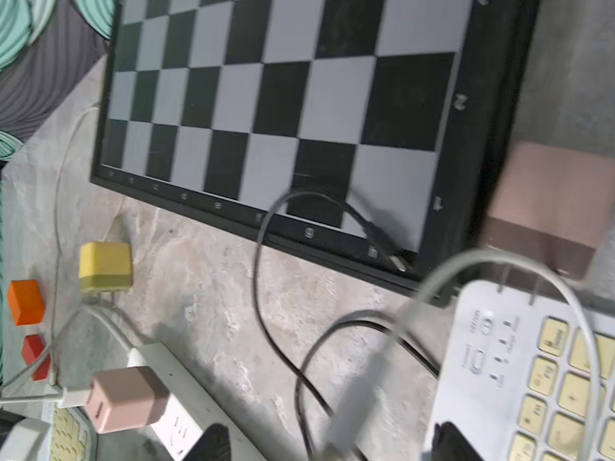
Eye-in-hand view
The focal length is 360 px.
Query: Need the left-right offset of the yellow charger at (103, 256) wrt the fingertips.
Result: 21.9 centimetres to the left
Query: Along the line the hand is pointing, how far ahead of the fingertips does the yellow charger at (103, 256) lie?
Result: 24.7 centimetres
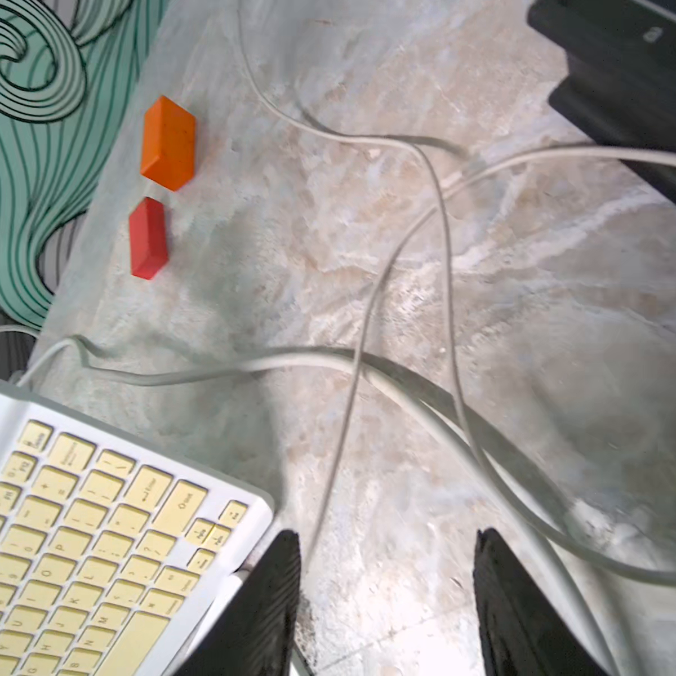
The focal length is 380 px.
Query: Need the left-right offset of the orange block at (168, 163) wrt the fingertips.
Result: 16.8 centimetres to the left
Query: Along the line the hand is pointing, how far ahead of the fingertips does the yellow wireless keyboard at (51, 559) lie?
Result: 5.0 centimetres
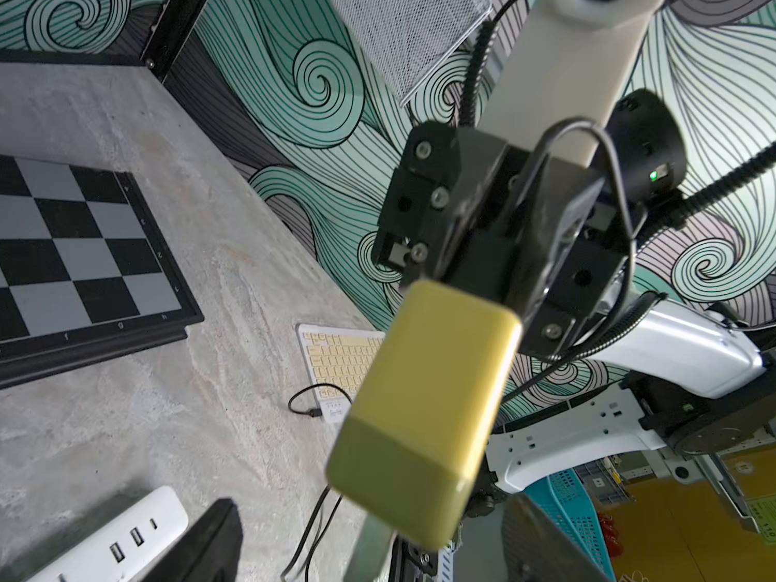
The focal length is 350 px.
Query: Need the left-right offset of the white power strip at (81, 579) wrt the fingertips.
Result: 19.1 centimetres to the left
Query: Along the line the hand is pointing, how far ahead of the fingertips does the white power strip at (81, 579) lie?
Result: 6.8 centimetres
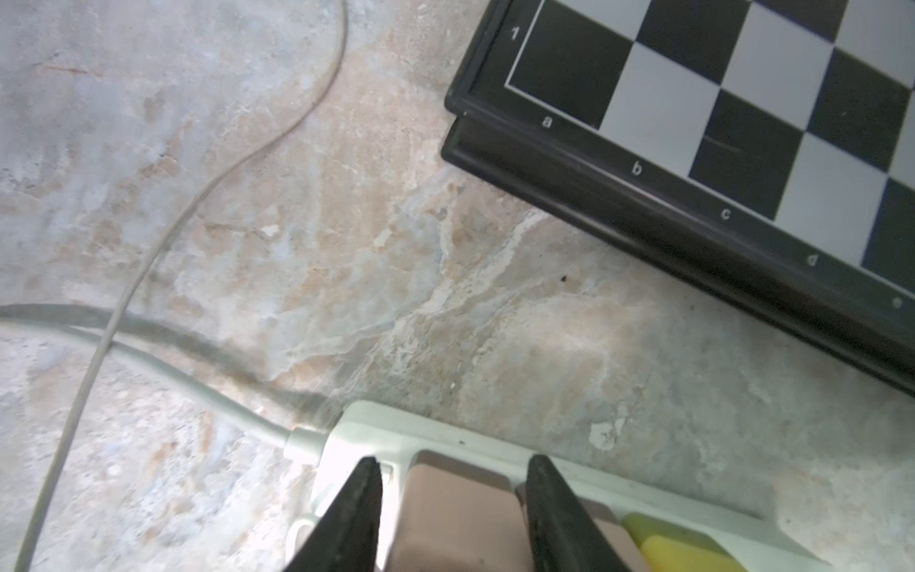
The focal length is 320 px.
Query: Need the left-right offset of the black-and-white chessboard at (748, 104) wrt the fingertips.
Result: 11.7 centimetres to the right
Query: Along the line the hand is pointing, how far ahead of the fingertips does the white power strip at (386, 434) lie?
Result: 2.5 centimetres
